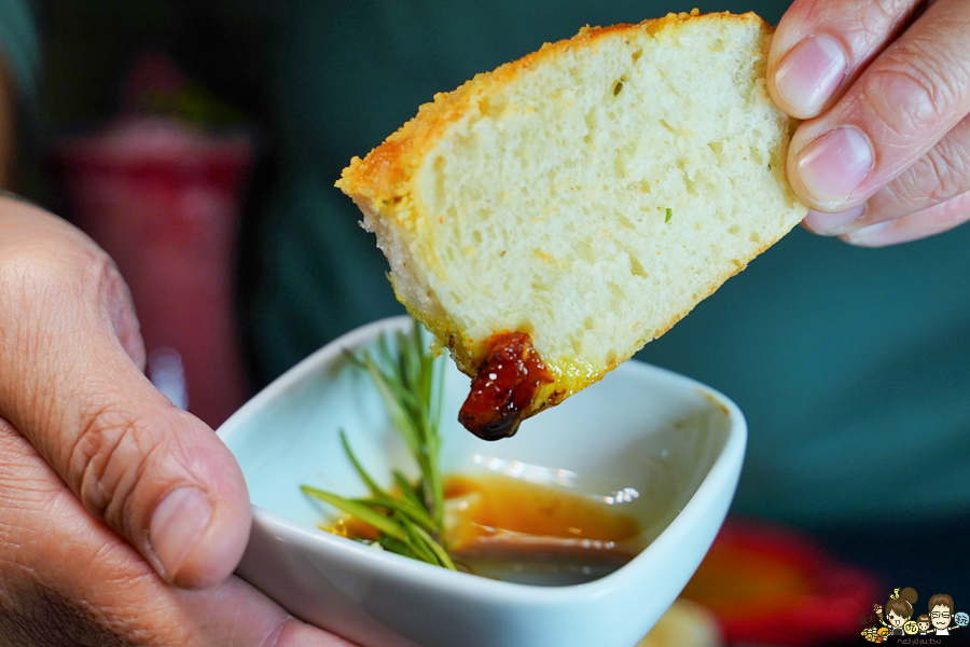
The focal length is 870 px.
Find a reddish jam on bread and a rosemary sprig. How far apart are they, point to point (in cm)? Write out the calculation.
Reddish jam on bread: pixel (503, 387), depth: about 12.1 cm
Rosemary sprig: pixel (423, 441), depth: about 19.2 cm
Gap in the image plane: about 2.4 cm
Depth gap = 19.2 - 12.1 = 7.1 cm
Straight-line distance = sqrt(gap in the image plane^2 + depth gap^2) = sqrt(2.4^2 + 7.1^2) = 7.5 cm
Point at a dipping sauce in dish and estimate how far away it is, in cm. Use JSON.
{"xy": [527, 531], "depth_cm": 17.9}
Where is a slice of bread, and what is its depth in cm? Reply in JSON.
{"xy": [583, 197], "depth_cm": 12.8}
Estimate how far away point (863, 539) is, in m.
0.229
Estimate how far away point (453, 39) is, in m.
0.241
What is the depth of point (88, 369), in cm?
13.3
